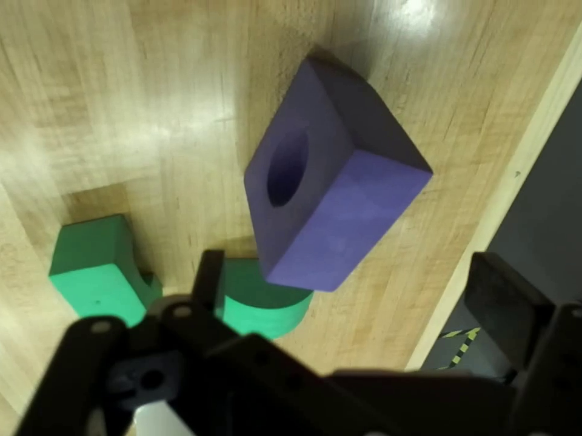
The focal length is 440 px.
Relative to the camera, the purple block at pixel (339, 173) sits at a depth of 161 mm.
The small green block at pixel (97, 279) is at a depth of 235 mm.
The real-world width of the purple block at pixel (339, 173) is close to 88 mm.
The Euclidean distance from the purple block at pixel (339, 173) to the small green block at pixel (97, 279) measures 146 mm.
